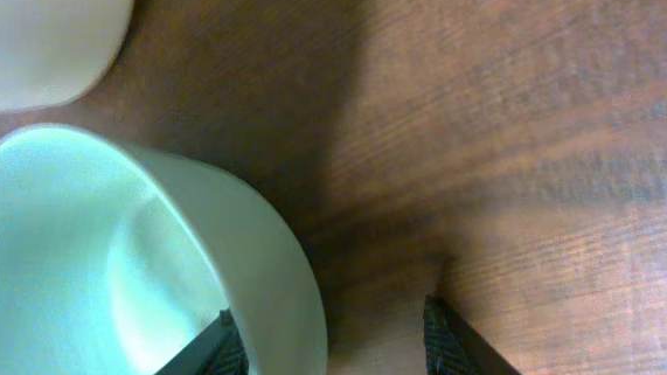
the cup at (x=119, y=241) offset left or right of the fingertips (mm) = 76 left
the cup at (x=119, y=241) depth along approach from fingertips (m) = 0.04
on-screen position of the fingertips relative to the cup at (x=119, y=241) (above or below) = below
